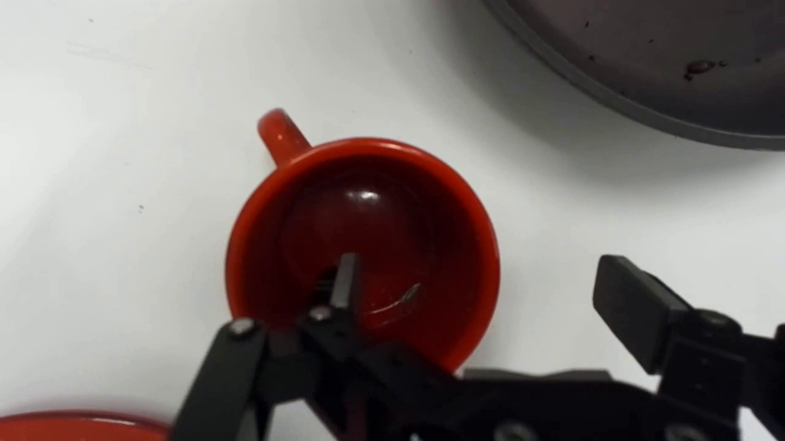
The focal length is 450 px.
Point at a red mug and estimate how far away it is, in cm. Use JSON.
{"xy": [368, 226], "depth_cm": 21.2}
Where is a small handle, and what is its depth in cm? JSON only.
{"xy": [281, 135], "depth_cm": 16.7}
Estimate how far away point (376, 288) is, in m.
0.22
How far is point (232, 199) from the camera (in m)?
0.22
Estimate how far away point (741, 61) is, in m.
0.23
